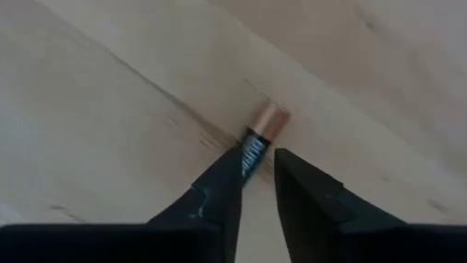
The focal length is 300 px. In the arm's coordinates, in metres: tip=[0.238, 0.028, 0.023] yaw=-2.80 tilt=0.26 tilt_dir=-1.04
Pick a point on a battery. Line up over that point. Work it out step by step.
Battery: pixel (262, 134)
Going straight down, the gripper lands at: (257, 142)
Offset right in the picture ≈ 0.002 m
Offset up in the picture ≈ 0.002 m
Picture right, in the arm's axes = (cos(yaw), sin(yaw)) = (cos(-2.80), sin(-2.80)) = (-0.942, -0.335)
Picture up, in the arm's axes = (-sin(yaw), cos(yaw)) = (0.335, -0.942)
Move = offset right × picture right + offset up × picture up = 0.002 × (-0.942, -0.335) + 0.002 × (0.335, -0.942) = (-0.001, -0.003) m
New position = tip + move = (0.238, 0.028) + (-0.001, -0.003) = (0.237, 0.025) m
Distance to move = √((-0.001)² + (-0.003)²) = 0.003 m
Lined up before moving (within 0.02 m)? 0.003 < 0.02, so yes
